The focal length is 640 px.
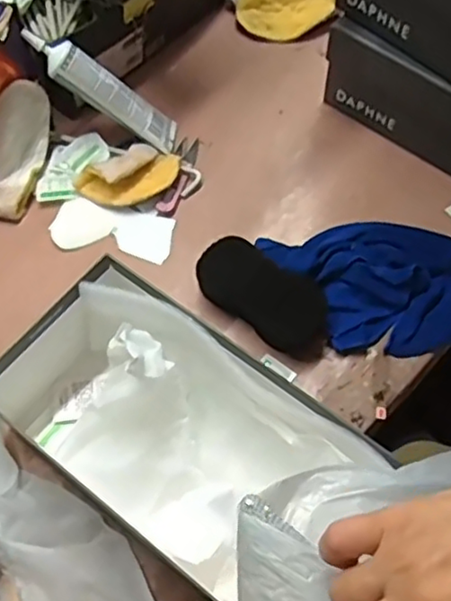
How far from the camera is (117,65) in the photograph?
719mm

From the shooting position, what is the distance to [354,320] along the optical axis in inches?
23.39

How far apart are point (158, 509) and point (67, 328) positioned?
17.0cm

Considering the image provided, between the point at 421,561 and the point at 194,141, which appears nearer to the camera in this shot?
the point at 421,561

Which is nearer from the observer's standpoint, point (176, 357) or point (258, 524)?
point (258, 524)

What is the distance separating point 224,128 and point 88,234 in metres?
0.19

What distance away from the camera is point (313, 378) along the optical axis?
1.891 ft

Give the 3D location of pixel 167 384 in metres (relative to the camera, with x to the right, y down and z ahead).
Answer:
(-0.046, 0.067, 0.506)

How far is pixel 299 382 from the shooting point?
0.58 meters

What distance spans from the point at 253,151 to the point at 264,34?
158mm

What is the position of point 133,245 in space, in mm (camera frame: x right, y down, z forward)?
(-92, -53, 649)

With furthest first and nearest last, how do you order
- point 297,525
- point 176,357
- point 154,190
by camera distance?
point 154,190 → point 176,357 → point 297,525

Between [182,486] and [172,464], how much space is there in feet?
0.06

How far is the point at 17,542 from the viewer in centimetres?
49.4

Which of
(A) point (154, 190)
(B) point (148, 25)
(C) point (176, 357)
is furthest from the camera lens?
(B) point (148, 25)

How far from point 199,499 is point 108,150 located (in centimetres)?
37.7

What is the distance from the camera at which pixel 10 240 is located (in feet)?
2.18

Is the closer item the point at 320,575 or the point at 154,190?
the point at 320,575

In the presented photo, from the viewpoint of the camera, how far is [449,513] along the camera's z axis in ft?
0.95

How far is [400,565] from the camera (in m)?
0.28

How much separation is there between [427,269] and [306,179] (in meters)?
0.17

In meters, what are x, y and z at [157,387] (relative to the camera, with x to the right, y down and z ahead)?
(-0.054, 0.070, 0.504)

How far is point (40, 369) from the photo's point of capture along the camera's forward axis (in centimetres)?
53.7
